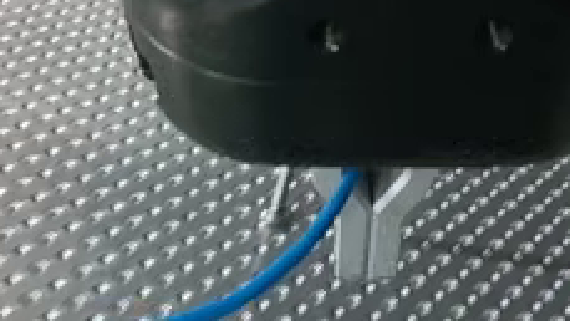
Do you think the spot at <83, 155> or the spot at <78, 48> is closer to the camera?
The spot at <83, 155>.
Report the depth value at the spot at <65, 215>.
40.2cm.
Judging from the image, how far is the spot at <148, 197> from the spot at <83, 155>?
5.0cm.
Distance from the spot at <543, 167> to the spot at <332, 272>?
21.5cm.
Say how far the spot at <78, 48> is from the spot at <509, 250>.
31.6cm.
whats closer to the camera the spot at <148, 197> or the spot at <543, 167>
The spot at <148, 197>.
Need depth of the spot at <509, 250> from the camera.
45.8cm.
